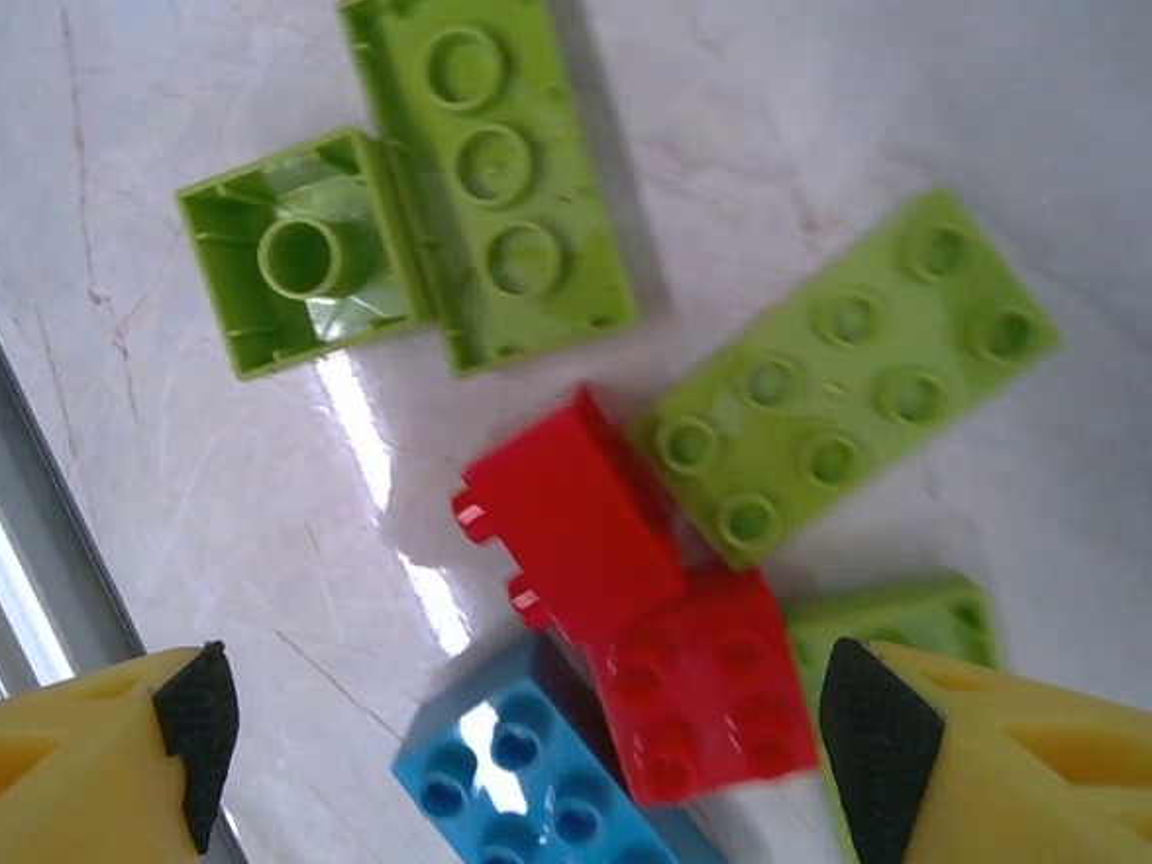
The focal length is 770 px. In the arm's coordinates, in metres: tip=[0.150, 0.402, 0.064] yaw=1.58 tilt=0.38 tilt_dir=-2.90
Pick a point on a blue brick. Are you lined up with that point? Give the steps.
Blue brick: at (505, 760)
Where the gripper would land: (539, 618)
Offset right in the picture: about -0.007 m
Offset up in the picture: about -0.029 m
Picture right, in the arm's axes = (cos(yaw), sin(yaw)) = (cos(1.58), sin(1.58)) = (-0.009, 1.000)
Picture up, in the arm's axes = (-sin(yaw), cos(yaw)) = (-1.000, -0.009)
Move = offset right * picture right + offset up * picture up = -0.007 * (-0.009, 1.000) + (-0.029) * (-1.000, -0.009) = (0.029, -0.007) m
New position = tip + move = (0.150, 0.402) + (0.029, -0.007) = (0.179, 0.395) m
Length of the move = sqrt(0.029^2 + (-0.007)^2) = 0.030 m
Lined up (within 0.02 m)? 0.030 >= 0.02, so no
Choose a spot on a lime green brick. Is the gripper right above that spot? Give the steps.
Lime green brick: at (913, 324)
Where the gripper would land: (539, 618)
Offset right in the picture: about 0.058 m
Offset up in the picture: about 0.041 m
Picture right, in the arm's axes = (cos(yaw), sin(yaw)) = (cos(1.58), sin(1.58)) = (-0.009, 1.000)
Picture up, in the arm's axes = (-sin(yaw), cos(yaw)) = (-1.000, -0.009)
Move = offset right * picture right + offset up * picture up = 0.058 * (-0.009, 1.000) + 0.041 * (-1.000, -0.009) = (-0.042, 0.058) m
New position = tip + move = (0.150, 0.402) + (-0.042, 0.058) = (0.108, 0.460) m
Length of the move = sqrt((-0.042)^2 + 0.058^2) = 0.072 m
Lined up (within 0.02 m)? 0.072 >= 0.02, so no
